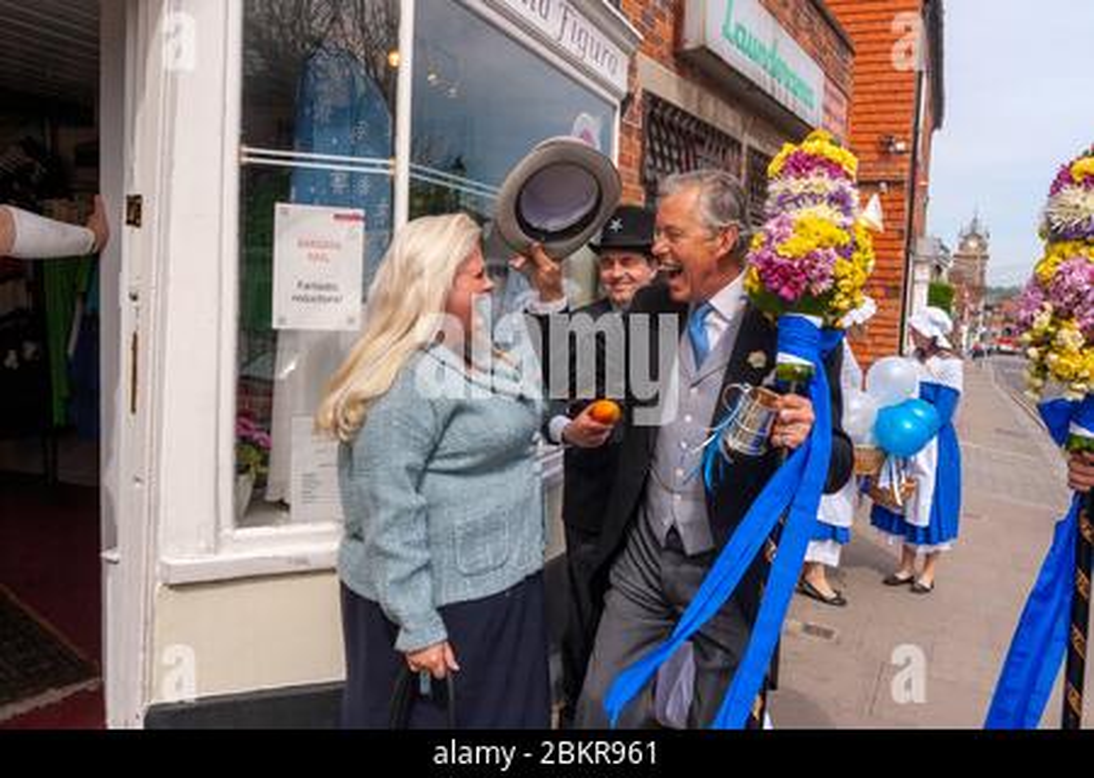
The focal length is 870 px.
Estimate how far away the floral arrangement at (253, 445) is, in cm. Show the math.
Edge pixels: (250, 415), (248, 474)
Physical span ≈ 20.1 cm
Span in the image = √((250 - 248)² + (474 - 415)²) = 59 px
Depth = focal length × physical span / span in the image = 870 × 20.1 / 59 = 296.4 cm
